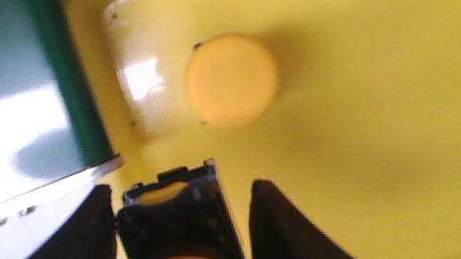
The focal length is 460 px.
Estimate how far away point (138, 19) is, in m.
0.255
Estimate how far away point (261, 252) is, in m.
0.101
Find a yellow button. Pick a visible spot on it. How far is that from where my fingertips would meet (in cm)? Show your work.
Where the fingertips would meet: pixel (192, 219), depth ≈ 11.7 cm
Yellow button: pixel (232, 80), depth ≈ 18.5 cm
Ahead = object depth - fingertip depth = 18.5 - 11.7 = 6.8 cm
Right of the fingertips ≈ 1.8 cm
Down from the fingertips ≈ -3.7 cm
Straight-line distance = √(ahead² + right² + down²) = √(6.8² + 1.8² + (-3.7)²) = 7.9 cm
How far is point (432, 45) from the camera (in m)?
0.259
